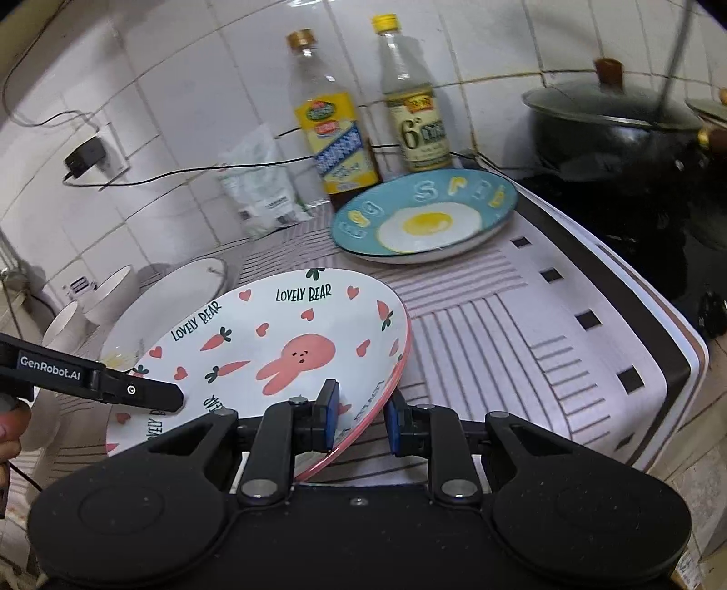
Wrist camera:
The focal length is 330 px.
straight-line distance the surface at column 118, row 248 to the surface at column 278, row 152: 14 in
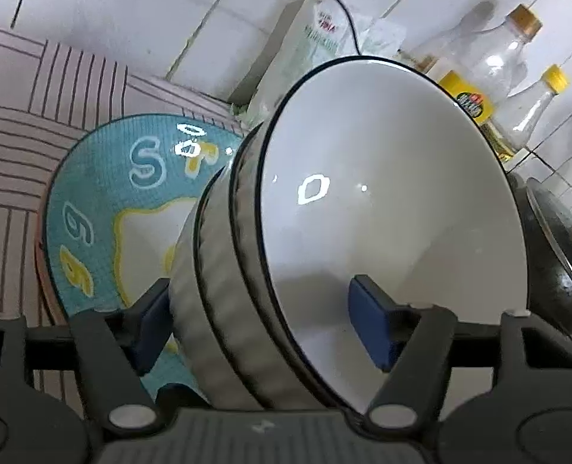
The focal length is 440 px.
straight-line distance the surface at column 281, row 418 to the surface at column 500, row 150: 19 in
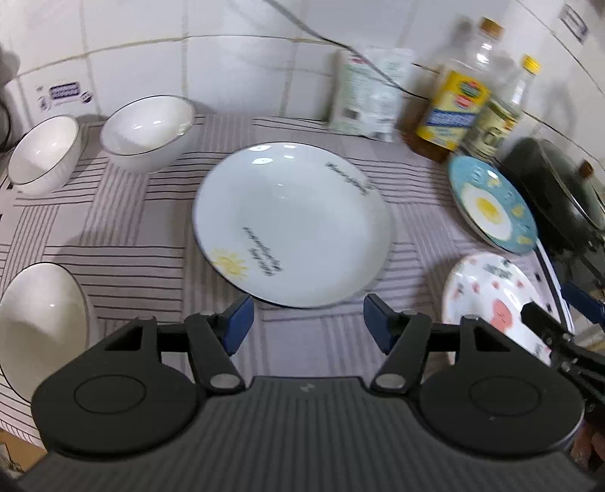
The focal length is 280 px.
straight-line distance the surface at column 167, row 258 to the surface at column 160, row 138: 7 in
